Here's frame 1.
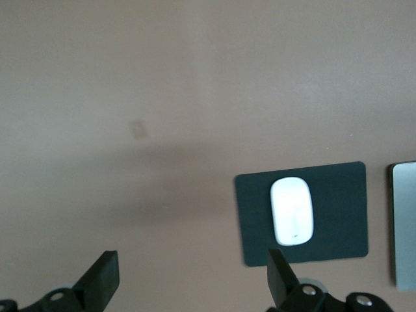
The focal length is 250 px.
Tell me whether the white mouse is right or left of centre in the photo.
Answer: right
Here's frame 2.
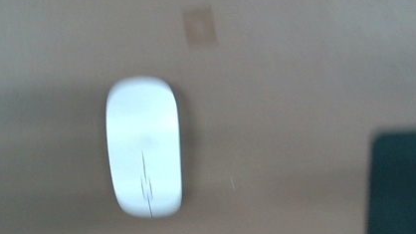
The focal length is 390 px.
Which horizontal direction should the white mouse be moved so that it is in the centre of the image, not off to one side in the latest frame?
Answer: right
